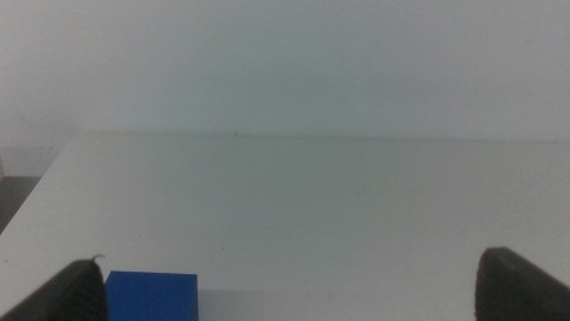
Am I right that the point at (x=22, y=58) is closer to the camera than the point at (x=514, y=288), or not?
a: Yes b: No
b
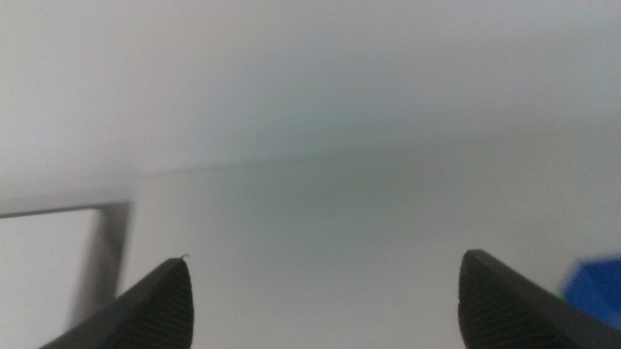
Am I right that the point at (x=348, y=319) is closer to the camera than the point at (x=544, y=170), or not?
a: Yes b: No
a
